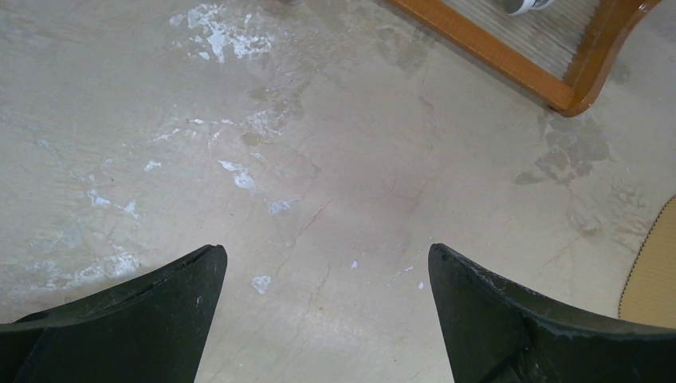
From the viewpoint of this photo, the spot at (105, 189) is 27.1 centimetres away.
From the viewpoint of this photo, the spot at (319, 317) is 31.7 centimetres away.
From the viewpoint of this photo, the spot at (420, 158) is 32.1 centimetres away.
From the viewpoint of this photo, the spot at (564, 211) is 35.9 centimetres away.
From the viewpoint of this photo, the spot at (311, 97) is 29.5 centimetres away.
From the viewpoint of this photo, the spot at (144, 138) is 27.2 centimetres away.
